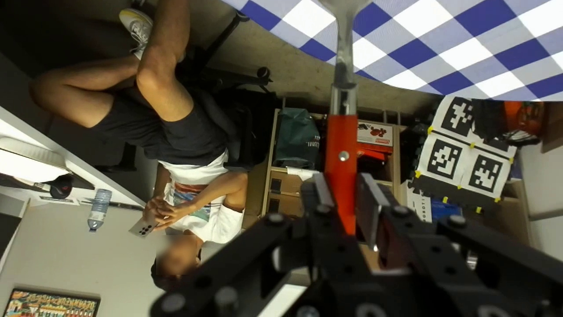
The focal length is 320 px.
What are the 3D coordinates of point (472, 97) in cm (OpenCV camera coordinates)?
(26.3, -8.5, 44.5)

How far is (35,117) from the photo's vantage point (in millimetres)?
1575

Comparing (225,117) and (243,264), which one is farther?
(225,117)

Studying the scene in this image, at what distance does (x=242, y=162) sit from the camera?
4.194 feet

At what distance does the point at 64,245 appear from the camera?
1957 millimetres

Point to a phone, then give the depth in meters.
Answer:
[144, 226], 1.076 meters

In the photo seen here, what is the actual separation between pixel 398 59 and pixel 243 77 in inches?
43.40

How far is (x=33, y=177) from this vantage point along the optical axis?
115.9 centimetres

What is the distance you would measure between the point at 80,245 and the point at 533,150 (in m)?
2.385

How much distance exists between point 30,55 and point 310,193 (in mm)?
2097

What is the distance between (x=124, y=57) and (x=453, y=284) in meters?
1.470

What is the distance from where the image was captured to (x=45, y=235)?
1957 millimetres

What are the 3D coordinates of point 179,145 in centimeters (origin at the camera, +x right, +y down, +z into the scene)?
(-38.3, -5.3, 121.1)

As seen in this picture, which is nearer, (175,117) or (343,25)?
(343,25)

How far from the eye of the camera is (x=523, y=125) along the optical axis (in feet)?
3.856

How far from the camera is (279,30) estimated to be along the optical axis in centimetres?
38.4

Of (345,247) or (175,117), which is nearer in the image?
(345,247)

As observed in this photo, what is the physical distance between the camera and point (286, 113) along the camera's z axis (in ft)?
5.029
